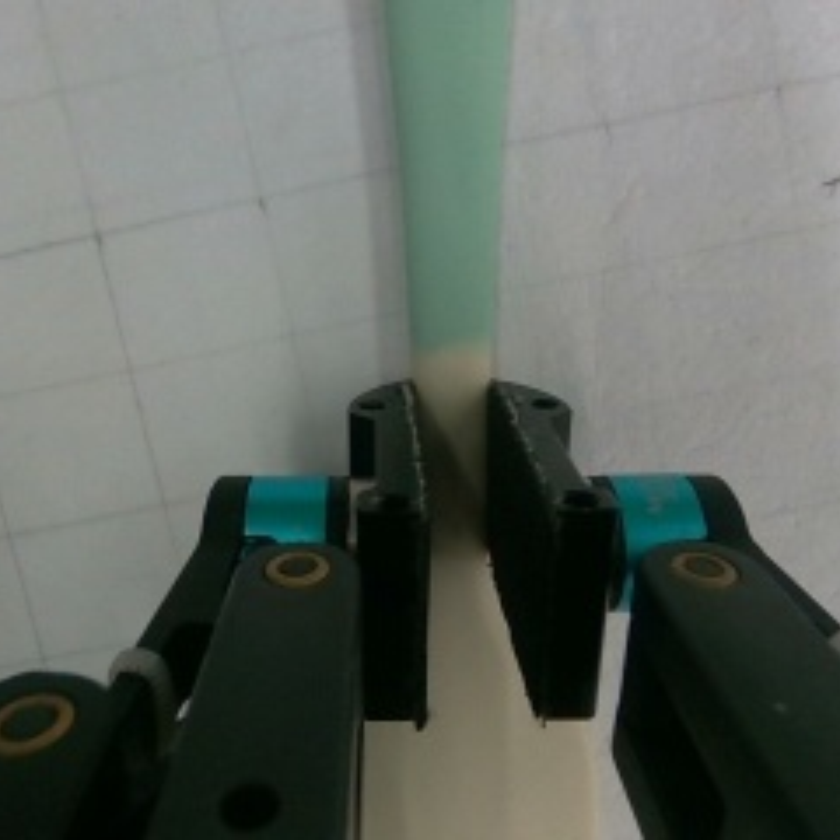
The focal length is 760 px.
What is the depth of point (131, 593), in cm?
11.4
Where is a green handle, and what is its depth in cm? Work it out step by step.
Location: (456, 180)
Opposite edges: (404, 180), (502, 180)
Size in the image = 502 - 404 = 98 px
Actual size ≈ 1.4 cm
Distance from the camera = focal length · actual size / size in the image = 760 · 1.4 / 98 = 10.9 cm
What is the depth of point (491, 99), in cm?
10.4
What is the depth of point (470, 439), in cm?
9.6
